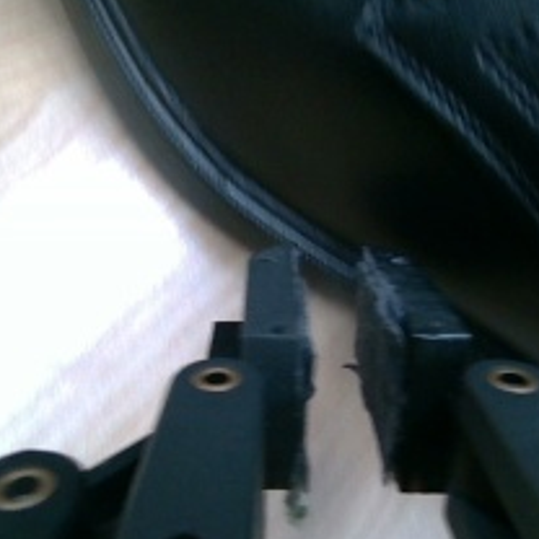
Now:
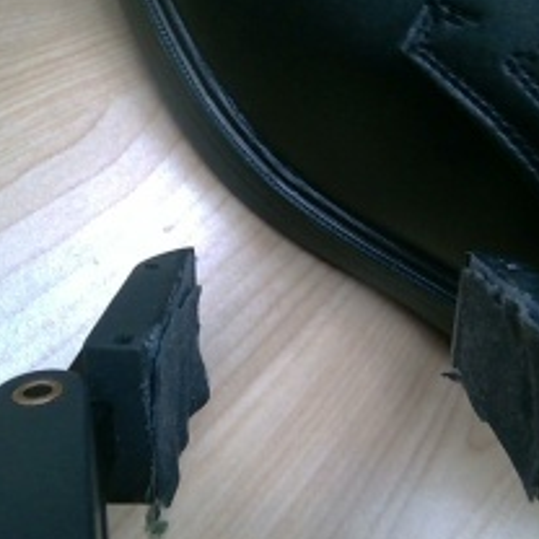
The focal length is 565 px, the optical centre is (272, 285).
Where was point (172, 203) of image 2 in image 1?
[116, 209]
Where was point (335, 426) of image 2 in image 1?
hidden
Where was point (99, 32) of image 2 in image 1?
[34, 16]
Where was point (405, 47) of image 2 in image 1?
[361, 32]
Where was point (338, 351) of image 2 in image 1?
hidden
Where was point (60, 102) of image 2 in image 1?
out of view
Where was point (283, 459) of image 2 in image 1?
hidden
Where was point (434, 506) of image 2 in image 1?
out of view
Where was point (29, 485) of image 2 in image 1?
on the gripper
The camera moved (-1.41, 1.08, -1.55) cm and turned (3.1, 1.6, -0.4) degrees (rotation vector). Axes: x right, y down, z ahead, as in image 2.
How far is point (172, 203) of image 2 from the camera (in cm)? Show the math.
In image 1: (116, 209)
Lens distortion: small
Corrected for the turn = (116, 209) rotated by (-3.1, -1.6, 0.4) degrees = (100, 238)
Disparity in x = 100 - 172 = -72 px
Pixels from centre = 100 - 272 = -172 px
Depth = (focal length × move right - pixels from centre × move ahead) / disparity = (565 × (-1.41) - (-172) × (-1.55)) / (-72) = (-796.65 - 266.6) / (-72) = -1063.25 / (-72) = 14.8 cm
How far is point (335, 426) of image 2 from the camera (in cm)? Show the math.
In image 1: hidden, so can't triangulate
Depth ≈ 13.7 cm
